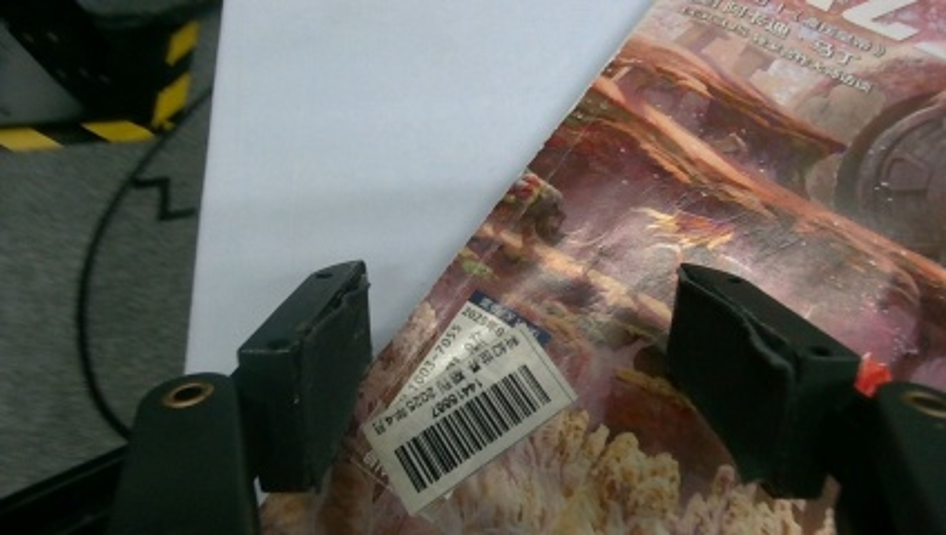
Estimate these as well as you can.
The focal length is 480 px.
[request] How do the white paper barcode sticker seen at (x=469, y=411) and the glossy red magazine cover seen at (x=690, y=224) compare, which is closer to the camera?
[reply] white paper barcode sticker
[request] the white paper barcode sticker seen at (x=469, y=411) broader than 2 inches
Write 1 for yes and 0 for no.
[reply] 0
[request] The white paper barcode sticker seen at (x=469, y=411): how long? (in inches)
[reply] 1.6
